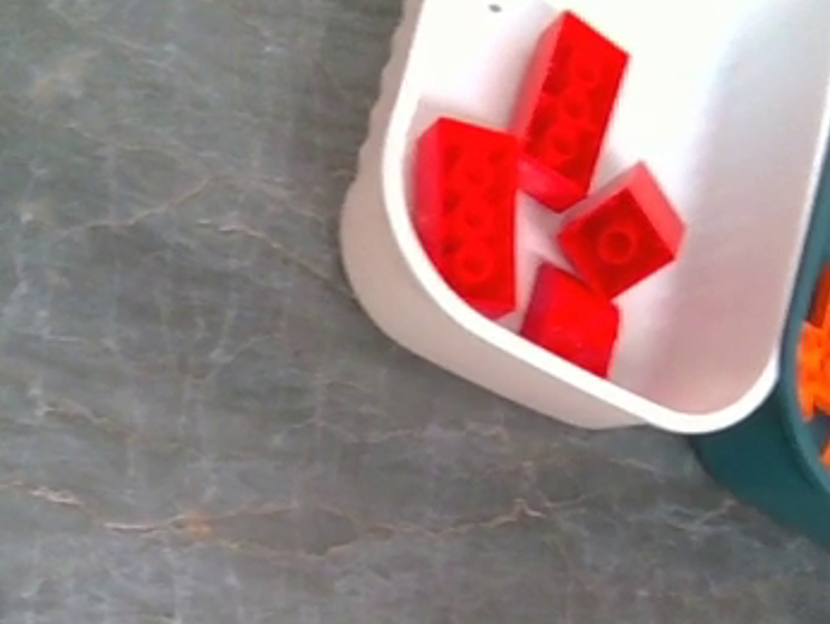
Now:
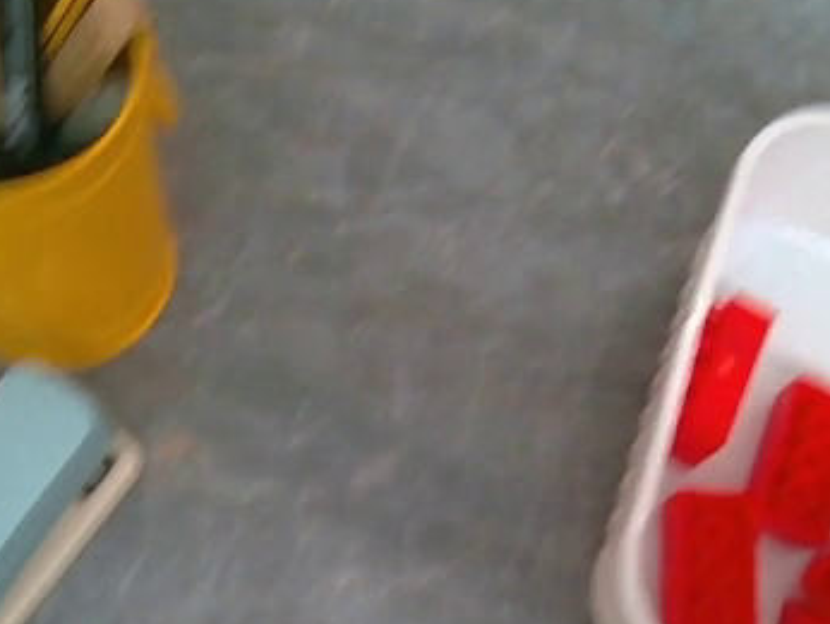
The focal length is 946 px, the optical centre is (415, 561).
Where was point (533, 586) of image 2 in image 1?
[267, 234]
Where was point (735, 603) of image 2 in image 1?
[494, 253]
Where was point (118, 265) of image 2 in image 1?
out of view
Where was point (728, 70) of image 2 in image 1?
out of view
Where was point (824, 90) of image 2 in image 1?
out of view
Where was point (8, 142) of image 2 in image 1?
out of view
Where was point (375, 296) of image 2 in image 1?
out of view
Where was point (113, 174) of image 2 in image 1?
out of view
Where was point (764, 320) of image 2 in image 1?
out of view
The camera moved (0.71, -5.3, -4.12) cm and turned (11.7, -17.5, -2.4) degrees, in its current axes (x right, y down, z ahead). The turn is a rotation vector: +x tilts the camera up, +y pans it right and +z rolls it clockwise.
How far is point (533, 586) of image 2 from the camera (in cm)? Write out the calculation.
Match in image 1: (267, 234)
Lens distortion: small
With the camera's turn undone = (267, 234) rotated by (-11.7, 17.5, 2.4) degrees = (569, 440)
Disparity in y = 440 - 586 = -146 px
Pixels from centre = 440 - 561 = -121 px
Depth = (focal length · move down - pixels from centre · move ahead) / disparity = (946 · (-5.3) - (-121) · (-4.12)) / (-146) = (-5013.8 - 498.52) / (-146) = -5512.32 / (-146) = 37.8 cm
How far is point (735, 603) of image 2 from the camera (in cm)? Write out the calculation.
Match in image 1: (494, 253)
Lens distortion: small
With the camera's turn undone = (494, 253) rotated by (-11.7, 17.5, 2.4) degrees = (802, 452)
Disparity in y = 452 - 603 = -151 px
Pixels from centre = 452 - 561 = -109 px
Depth = (focal length · move down - pixels from centre · move ahead) / disparity = (946 · (-5.3) - (-109) · (-4.12)) / (-151) = (-5013.8 - 449.08) / (-151) = -5462.88 / (-151) = 36.2 cm
